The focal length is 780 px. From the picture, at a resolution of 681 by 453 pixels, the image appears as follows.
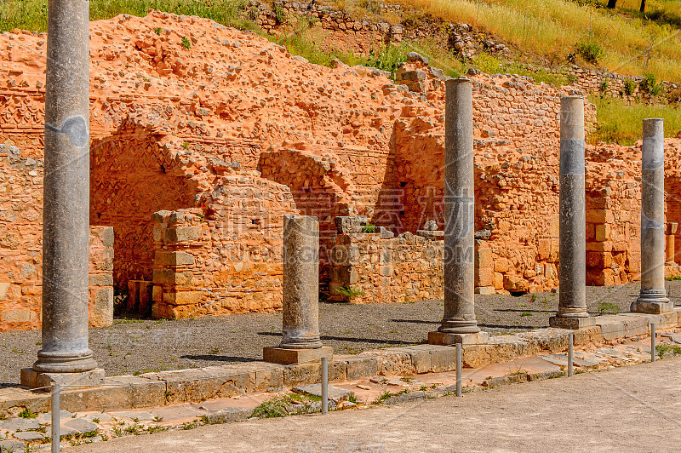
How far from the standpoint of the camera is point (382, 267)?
15938mm

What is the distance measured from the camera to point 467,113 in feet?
36.0

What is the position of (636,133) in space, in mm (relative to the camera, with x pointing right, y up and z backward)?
(10229, 3223, -27125)

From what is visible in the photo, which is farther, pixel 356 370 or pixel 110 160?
pixel 110 160

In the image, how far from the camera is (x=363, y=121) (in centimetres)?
2106

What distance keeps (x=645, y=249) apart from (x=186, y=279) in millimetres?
8516

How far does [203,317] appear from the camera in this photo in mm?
13273

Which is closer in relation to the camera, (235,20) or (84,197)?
(84,197)

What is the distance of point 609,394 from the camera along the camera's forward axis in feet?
29.7

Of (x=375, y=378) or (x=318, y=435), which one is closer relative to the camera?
(x=318, y=435)

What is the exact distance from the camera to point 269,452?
630cm

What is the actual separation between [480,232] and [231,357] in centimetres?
947

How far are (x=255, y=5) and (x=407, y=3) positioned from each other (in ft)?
28.7

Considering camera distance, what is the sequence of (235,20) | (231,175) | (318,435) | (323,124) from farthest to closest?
1. (235,20)
2. (323,124)
3. (231,175)
4. (318,435)

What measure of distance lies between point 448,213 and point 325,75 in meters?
11.6

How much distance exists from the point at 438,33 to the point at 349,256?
1889cm

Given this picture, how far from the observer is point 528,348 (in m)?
11.1

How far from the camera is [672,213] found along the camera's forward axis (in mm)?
23516

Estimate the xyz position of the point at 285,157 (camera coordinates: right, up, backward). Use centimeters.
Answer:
(-125, 159, -1792)

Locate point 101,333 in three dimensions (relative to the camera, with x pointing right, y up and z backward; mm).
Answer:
(-3455, -1546, -11352)

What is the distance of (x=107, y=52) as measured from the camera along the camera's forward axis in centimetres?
1825

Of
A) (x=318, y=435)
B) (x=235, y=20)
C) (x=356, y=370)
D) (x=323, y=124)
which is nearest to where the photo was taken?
(x=318, y=435)

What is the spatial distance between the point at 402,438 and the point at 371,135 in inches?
581
